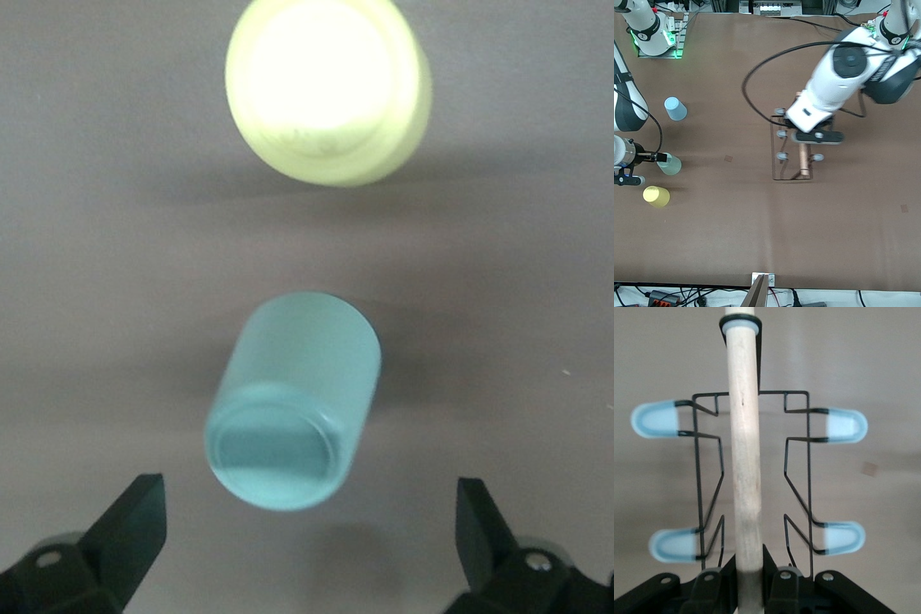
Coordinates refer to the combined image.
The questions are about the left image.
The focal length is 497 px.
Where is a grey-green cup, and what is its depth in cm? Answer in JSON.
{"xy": [291, 404], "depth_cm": 17.3}
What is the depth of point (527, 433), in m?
0.268
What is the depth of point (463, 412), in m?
0.267
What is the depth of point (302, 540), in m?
0.305
